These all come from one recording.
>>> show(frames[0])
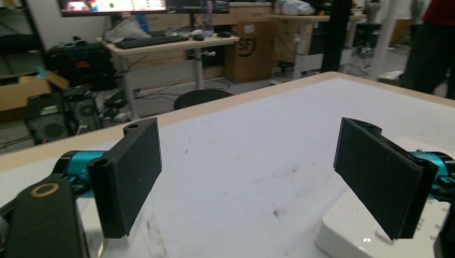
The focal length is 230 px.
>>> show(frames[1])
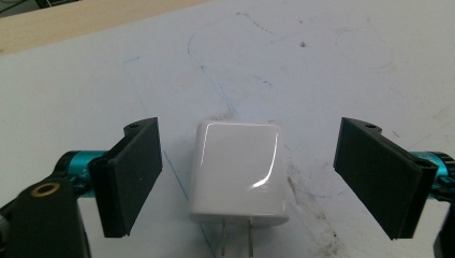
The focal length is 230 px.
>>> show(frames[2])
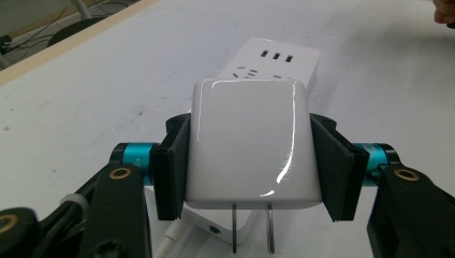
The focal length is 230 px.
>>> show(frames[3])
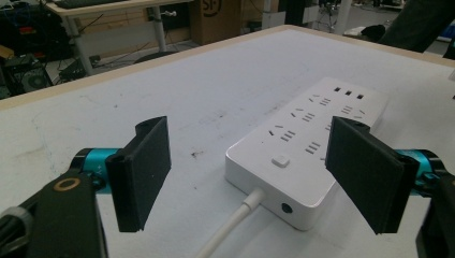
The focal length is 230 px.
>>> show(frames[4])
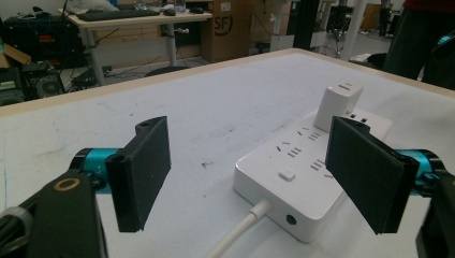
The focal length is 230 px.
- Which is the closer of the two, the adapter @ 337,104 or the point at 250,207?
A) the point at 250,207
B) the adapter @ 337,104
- A) the point at 250,207
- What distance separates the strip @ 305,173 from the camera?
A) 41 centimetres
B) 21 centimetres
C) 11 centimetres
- B) 21 centimetres
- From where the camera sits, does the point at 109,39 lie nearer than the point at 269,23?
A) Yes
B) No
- A) Yes
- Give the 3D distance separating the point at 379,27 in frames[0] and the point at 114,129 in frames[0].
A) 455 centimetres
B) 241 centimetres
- B) 241 centimetres
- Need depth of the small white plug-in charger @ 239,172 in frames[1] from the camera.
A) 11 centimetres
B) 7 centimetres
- A) 11 centimetres
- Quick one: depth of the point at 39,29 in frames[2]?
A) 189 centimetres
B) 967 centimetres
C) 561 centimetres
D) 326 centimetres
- A) 189 centimetres
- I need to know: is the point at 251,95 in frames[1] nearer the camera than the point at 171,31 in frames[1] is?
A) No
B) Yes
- B) Yes
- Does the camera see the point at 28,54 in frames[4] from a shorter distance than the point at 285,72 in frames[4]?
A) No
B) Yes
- A) No
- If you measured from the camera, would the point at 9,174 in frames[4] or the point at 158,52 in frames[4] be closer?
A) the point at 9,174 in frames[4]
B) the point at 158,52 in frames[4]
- A) the point at 9,174 in frames[4]
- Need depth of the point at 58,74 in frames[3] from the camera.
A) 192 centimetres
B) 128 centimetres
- A) 192 centimetres
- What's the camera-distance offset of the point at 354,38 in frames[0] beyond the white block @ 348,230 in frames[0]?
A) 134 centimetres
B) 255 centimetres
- B) 255 centimetres
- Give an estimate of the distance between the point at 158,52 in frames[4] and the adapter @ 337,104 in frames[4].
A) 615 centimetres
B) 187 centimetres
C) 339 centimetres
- B) 187 centimetres
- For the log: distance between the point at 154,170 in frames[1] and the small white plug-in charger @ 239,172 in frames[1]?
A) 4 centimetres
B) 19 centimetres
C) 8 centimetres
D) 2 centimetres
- A) 4 centimetres
